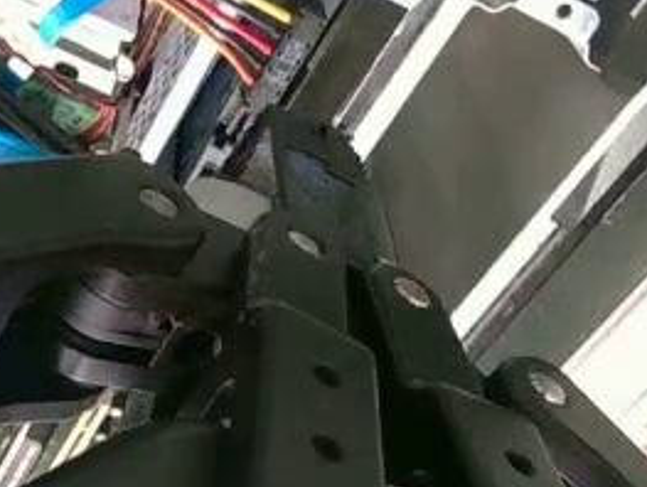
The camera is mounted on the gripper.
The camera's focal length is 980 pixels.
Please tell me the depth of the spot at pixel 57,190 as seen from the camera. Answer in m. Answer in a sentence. Judging by eye, the spot at pixel 57,190 is 0.102 metres from the camera.
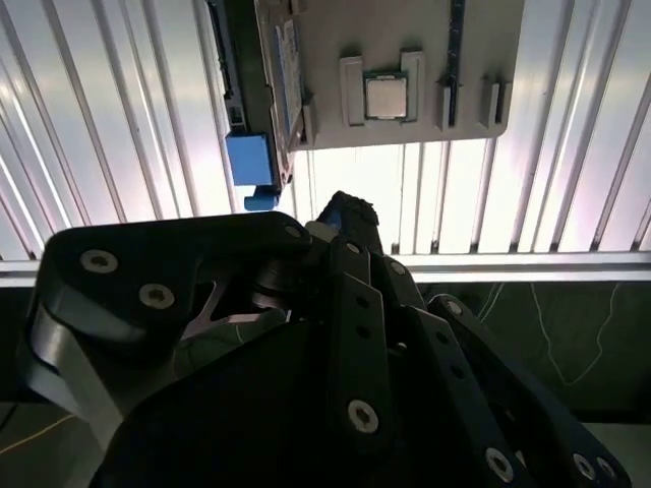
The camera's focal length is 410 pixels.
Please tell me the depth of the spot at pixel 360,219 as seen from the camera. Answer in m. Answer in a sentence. Judging by eye, the spot at pixel 360,219 is 0.151 metres from the camera.
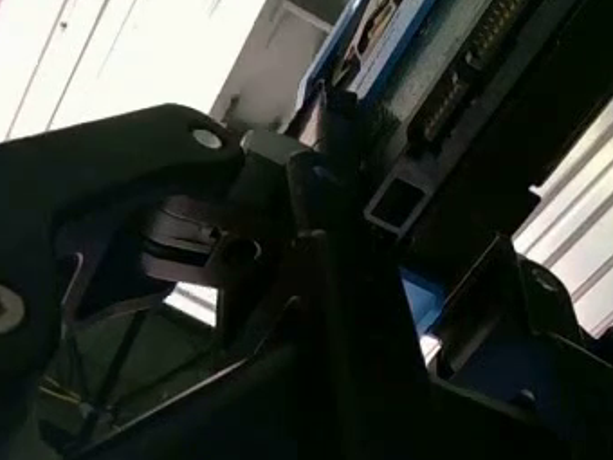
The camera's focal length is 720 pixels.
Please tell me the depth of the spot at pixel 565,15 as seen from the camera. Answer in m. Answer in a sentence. Judging by eye, the spot at pixel 565,15 is 0.102 metres from the camera.
